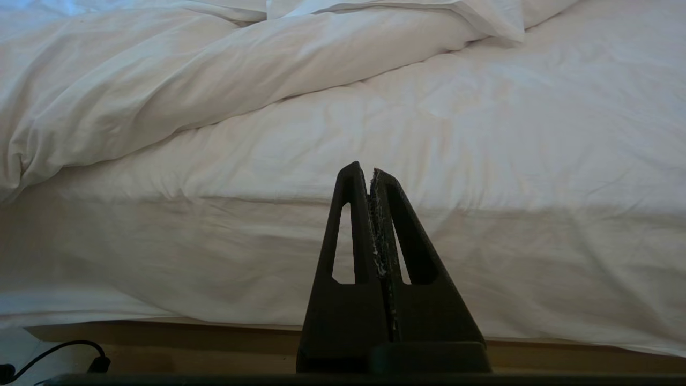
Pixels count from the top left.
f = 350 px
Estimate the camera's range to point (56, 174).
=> I'd say 37.5 centimetres.
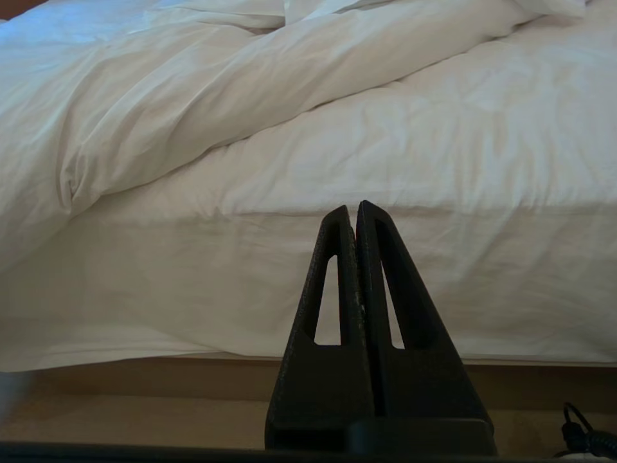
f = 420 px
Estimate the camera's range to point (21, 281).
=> I'd say 53.3 centimetres.
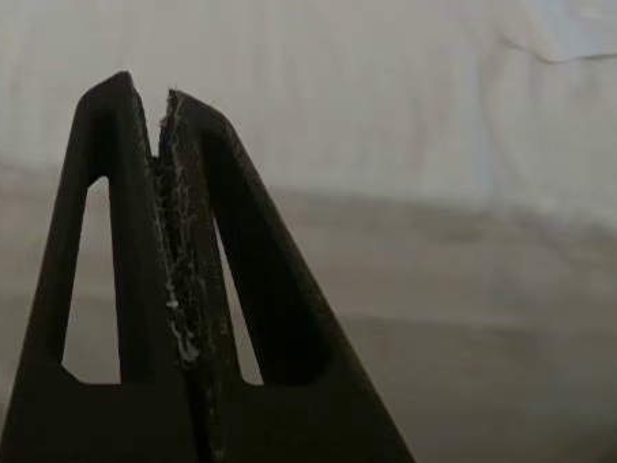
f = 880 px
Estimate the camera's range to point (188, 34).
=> I'd say 37.2 centimetres.
